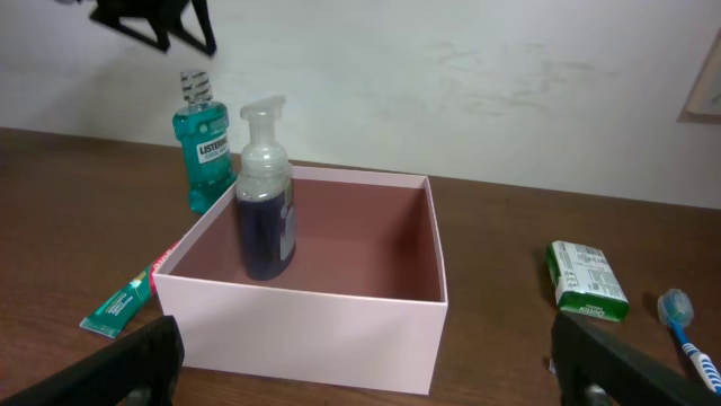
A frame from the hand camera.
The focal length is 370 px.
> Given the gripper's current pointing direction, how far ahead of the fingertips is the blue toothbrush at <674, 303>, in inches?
Around 7.7 in
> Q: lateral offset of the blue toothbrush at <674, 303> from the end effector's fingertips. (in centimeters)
Right: 29.3 cm
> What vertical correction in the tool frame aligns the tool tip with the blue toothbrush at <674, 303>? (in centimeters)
Down: 15.5 cm
